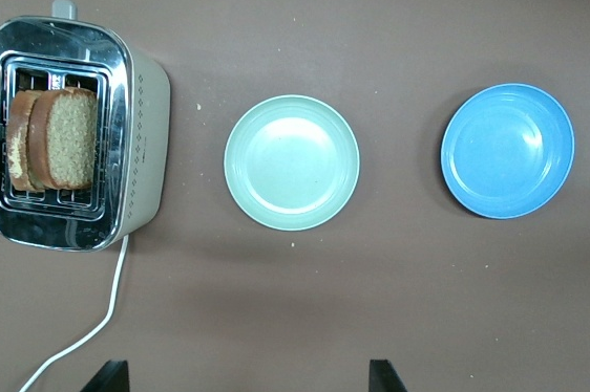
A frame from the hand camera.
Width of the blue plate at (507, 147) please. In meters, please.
0.192
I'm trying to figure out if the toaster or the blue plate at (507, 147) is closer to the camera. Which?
toaster
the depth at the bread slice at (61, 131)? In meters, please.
0.410
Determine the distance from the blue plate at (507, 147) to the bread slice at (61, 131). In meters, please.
0.600
